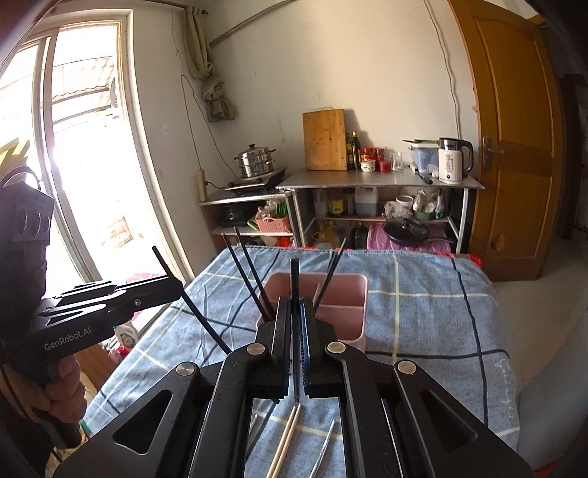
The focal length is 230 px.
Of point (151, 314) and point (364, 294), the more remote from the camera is point (151, 314).
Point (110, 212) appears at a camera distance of 2.9 m.
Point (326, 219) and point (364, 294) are 1.4 m apart.
